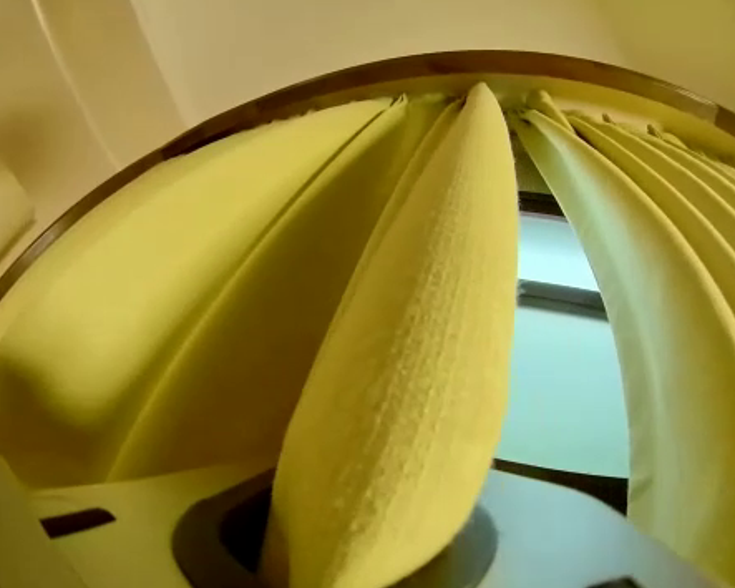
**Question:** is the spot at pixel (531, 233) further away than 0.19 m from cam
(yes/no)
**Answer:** yes

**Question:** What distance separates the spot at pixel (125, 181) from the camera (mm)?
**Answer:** roughly 695 mm

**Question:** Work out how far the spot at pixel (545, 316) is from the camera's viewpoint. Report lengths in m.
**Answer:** roughly 0.291 m

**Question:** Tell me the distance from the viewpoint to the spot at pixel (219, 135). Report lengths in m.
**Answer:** roughly 0.765 m

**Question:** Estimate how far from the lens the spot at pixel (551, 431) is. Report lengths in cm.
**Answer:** roughly 20.0 cm

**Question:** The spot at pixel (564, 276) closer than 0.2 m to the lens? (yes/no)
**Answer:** no

